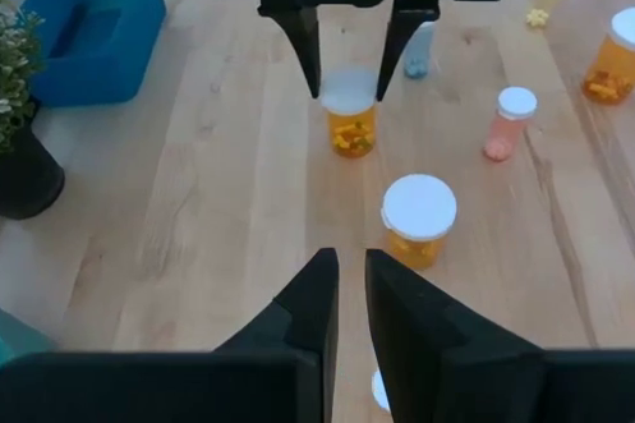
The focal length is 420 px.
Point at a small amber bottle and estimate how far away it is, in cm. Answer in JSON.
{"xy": [350, 84], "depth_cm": 31.6}
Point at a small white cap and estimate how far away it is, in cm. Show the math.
Location: (418, 212)
Endpoints: (385, 196), (454, 219)
Apparent size = sqrt((454 - 385)**2 + (219 - 196)**2) = 73 px
Real size ~ 4.4 cm
Depth = focal length * real size / apparent size = 420 * 4.4 / 73 = 25.3 cm
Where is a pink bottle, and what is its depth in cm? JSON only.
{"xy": [518, 99], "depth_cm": 29.4}
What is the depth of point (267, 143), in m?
0.382
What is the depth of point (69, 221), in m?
0.365
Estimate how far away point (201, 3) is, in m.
0.513
